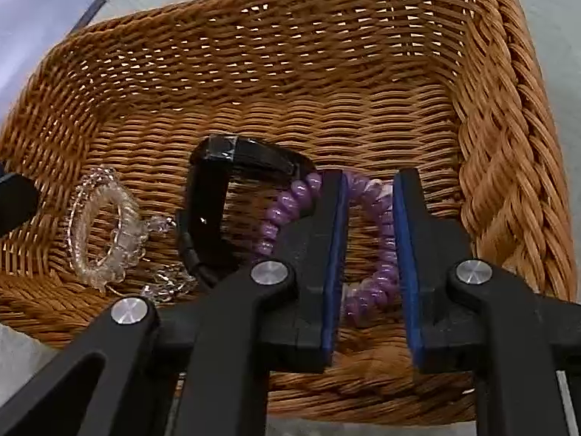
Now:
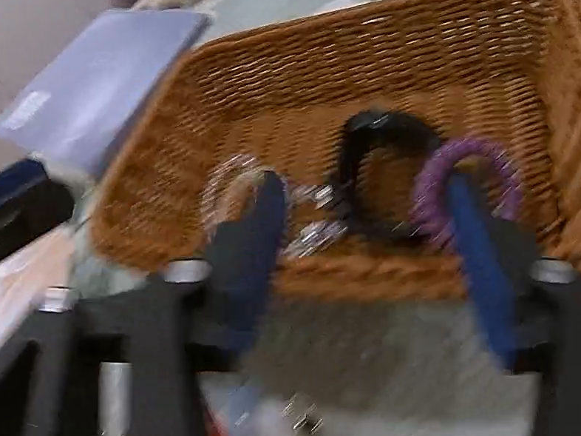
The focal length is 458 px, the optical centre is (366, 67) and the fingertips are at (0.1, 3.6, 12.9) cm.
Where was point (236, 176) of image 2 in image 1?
[94, 195]
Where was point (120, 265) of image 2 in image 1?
out of view
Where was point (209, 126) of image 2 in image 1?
[79, 128]
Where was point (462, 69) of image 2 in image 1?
[357, 72]
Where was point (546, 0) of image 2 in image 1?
out of view
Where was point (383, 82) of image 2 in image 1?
[264, 84]
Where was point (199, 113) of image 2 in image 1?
[68, 114]
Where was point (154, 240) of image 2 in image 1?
[13, 271]
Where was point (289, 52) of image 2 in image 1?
[161, 44]
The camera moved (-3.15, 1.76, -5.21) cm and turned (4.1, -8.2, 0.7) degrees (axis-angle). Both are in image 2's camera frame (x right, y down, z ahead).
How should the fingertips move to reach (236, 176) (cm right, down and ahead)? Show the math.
Match in image 1: (94, 195)
Lens distortion: too large to triangulate
Estimated depth ~ 28.5 cm
Right of the camera ~ -8.6 cm
Down from the camera ~ 7.1 cm
From the fingertips = (right, down, depth) - fingertips = (-8.6, 7.1, 28.5) - (0.1, 3.6, 12.9) = (-8.7, 3.5, 15.6) cm
Would closing now pinch that exact spot? no
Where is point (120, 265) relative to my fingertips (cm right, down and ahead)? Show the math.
Match in image 1: out of view, so can't triangulate
Estimated depth ~ 20.2 cm
Right of the camera ~ -13.2 cm
Down from the camera ~ 10.6 cm
From the fingertips = (right, down, depth) - fingertips = (-13.2, 10.6, 20.2) - (0.1, 3.6, 12.9) = (-13.3, 7.0, 7.3) cm
Would closing now pinch that exact spot? no
